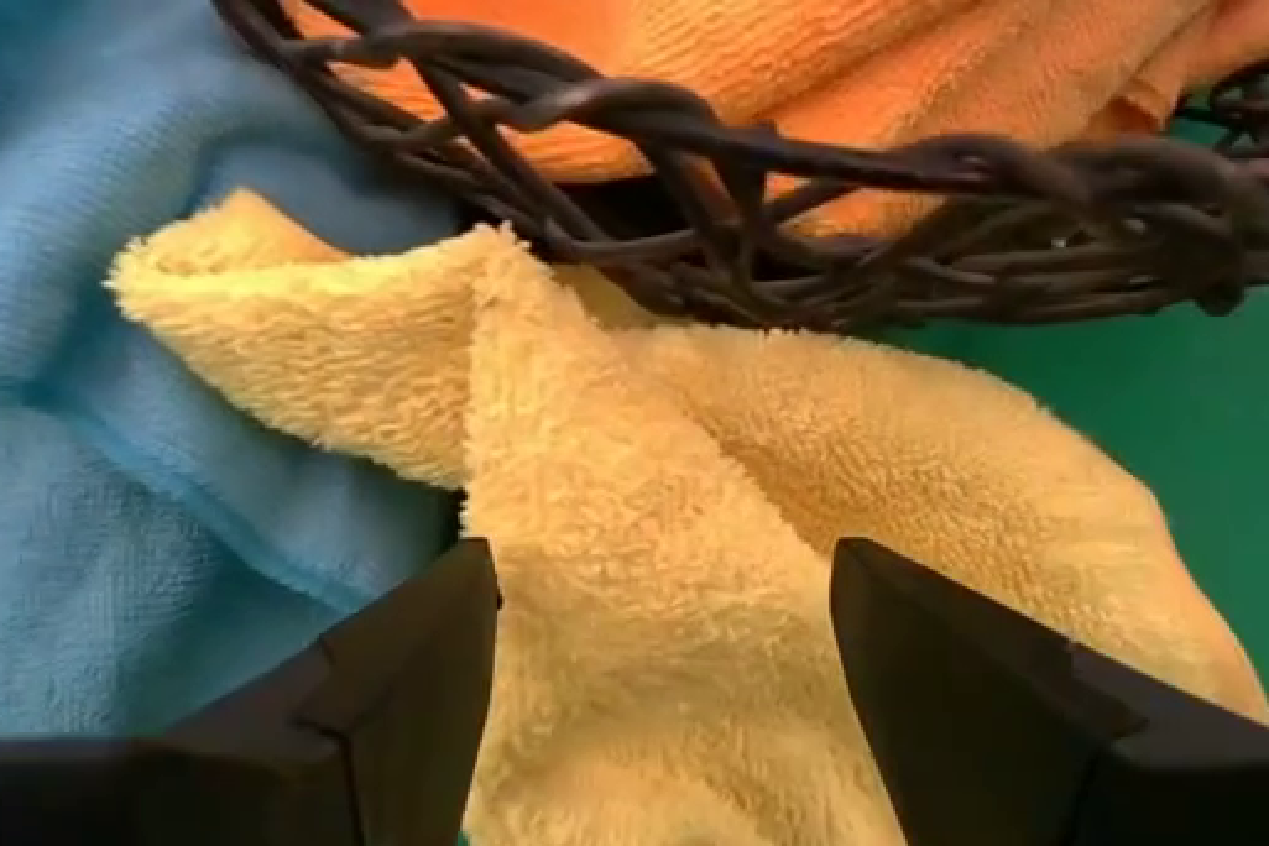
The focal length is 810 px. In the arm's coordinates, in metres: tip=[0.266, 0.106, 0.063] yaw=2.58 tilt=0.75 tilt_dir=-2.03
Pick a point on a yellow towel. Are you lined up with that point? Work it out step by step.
Yellow towel: pixel (671, 453)
Spot straight below the gripper: (673, 601)
Gap right in the picture ≈ 0.000 m
Gap up in the picture ≈ 0.022 m
Picture right, in the arm's axes = (cos(yaw), sin(yaw)) = (cos(2.58), sin(2.58)) = (-0.846, 0.533)
Picture up, in the arm's axes = (-sin(yaw), cos(yaw)) = (-0.533, -0.846)
Move = gap right · picture right + gap up · picture up = 0.000 · (-0.846, 0.533) + 0.022 · (-0.533, -0.846) = (-0.012, -0.019) m
New position = tip + move = (0.266, 0.106) + (-0.012, -0.019) = (0.254, 0.087) m
Distance to move = √((-0.012)² + (-0.019)²) = 0.022 m
Lined up (within 0.02 m)? 0.022 ≥ 0.02, so no
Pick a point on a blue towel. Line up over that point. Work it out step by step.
Blue towel: pixel (92, 545)
Spot straight below the gripper: (673, 601)
Gap right in the picture ≈ -0.108 m
Gap up in the picture ≈ 0.015 m
Picture right, in the arm's axes = (cos(yaw), sin(yaw)) = (cos(2.58), sin(2.58)) = (-0.846, 0.533)
Picture up, in the arm's axes = (-sin(yaw), cos(yaw)) = (-0.533, -0.846)
Move = gap right · picture right + gap up · picture up = -0.108 · (-0.846, 0.533) + 0.015 · (-0.533, -0.846) = (0.083, -0.070) m
New position = tip + move = (0.266, 0.106) + (0.083, -0.070) = (0.349, 0.036) m
Distance to move = √(0.083² + (-0.070)²) = 0.109 m
Lined up already (within 0.02 m)? 0.109 ≥ 0.02, so no
